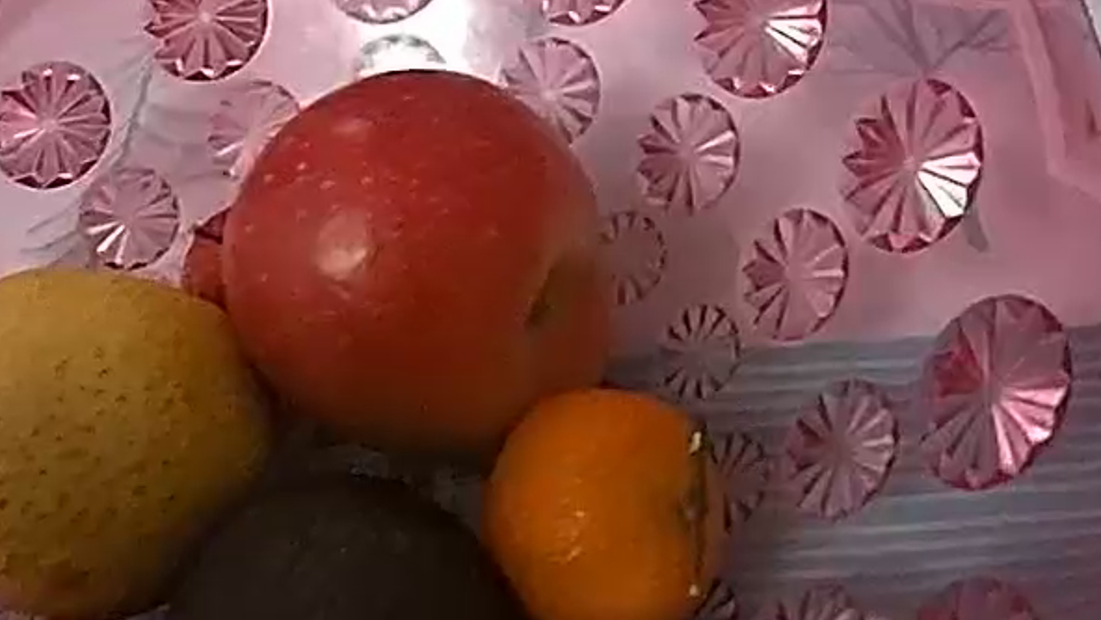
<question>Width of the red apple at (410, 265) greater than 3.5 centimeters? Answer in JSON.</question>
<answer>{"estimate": true}</answer>
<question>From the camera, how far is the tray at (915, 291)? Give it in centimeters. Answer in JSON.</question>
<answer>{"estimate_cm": 17.3}</answer>
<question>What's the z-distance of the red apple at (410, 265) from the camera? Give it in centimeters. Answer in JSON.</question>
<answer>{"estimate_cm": 16.6}</answer>
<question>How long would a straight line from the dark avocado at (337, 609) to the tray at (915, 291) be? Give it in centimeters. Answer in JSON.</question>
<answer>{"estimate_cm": 10.2}</answer>
